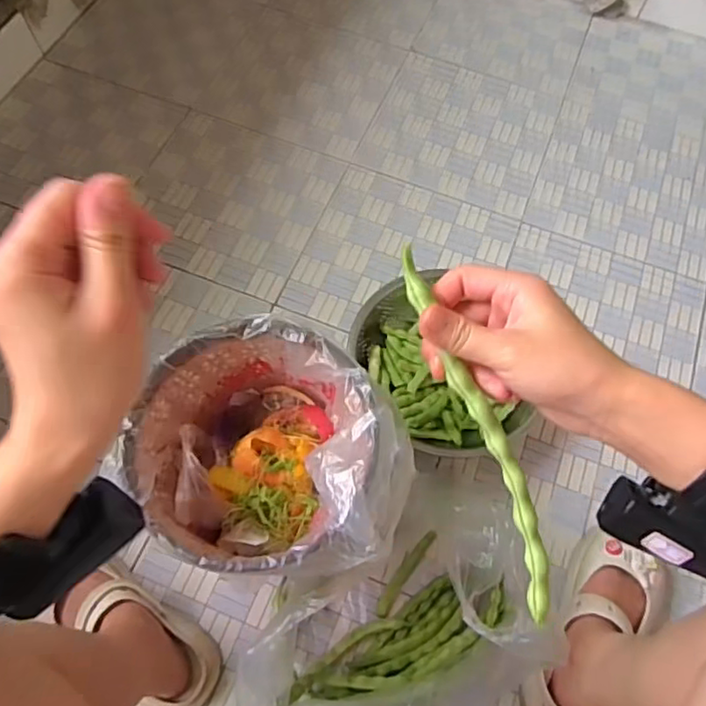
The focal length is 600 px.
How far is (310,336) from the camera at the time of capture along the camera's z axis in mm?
557

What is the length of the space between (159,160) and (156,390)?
59.5cm

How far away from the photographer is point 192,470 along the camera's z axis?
567mm

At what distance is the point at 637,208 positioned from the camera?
100.5 centimetres

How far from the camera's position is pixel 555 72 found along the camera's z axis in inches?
44.74

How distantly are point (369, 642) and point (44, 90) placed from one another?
1.047 metres

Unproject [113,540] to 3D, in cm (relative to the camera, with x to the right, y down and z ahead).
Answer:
(-11.9, 9.3, 29.8)

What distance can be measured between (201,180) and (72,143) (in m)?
0.244

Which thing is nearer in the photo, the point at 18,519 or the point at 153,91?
the point at 18,519

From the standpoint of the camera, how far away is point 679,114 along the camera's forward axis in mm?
1107

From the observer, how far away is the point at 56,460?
0.783 ft

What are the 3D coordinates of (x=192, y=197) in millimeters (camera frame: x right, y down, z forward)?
(-260, -251, 973)

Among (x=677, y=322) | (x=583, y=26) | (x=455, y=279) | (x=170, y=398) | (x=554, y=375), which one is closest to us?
(x=554, y=375)

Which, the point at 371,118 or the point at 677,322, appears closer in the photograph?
the point at 677,322

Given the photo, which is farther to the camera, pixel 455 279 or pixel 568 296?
pixel 568 296

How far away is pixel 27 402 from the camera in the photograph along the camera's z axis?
24.2cm

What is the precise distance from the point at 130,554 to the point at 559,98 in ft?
3.393

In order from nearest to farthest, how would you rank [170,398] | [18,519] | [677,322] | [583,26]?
[18,519] < [170,398] < [677,322] < [583,26]

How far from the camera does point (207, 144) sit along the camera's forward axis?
1028 mm

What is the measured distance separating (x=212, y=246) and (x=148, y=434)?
1.458 feet

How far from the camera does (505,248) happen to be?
0.946 meters

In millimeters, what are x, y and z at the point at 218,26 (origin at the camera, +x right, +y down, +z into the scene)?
(-261, -634, 1170)

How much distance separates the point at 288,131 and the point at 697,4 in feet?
2.758
